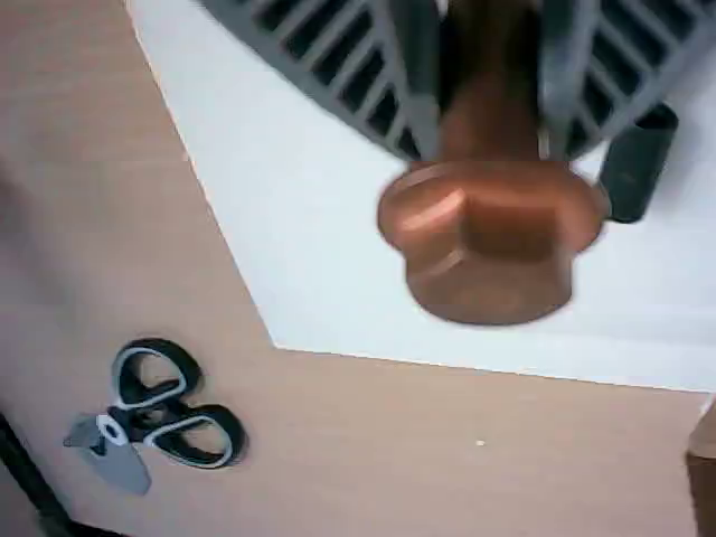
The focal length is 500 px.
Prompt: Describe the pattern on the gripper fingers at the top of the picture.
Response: They have a row of parallel ribs with dark gaps between them.

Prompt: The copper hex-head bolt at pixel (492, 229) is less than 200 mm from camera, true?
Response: Yes

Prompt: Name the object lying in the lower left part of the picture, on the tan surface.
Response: It is a pair of scissors with dark handles trimmed in light grey.

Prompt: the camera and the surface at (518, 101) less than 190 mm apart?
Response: Yes

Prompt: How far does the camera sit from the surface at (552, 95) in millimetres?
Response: The surface at (552, 95) sits about 86 mm away.

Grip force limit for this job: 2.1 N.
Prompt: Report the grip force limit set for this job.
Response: 2.1 N

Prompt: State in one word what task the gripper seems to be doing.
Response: Grasping

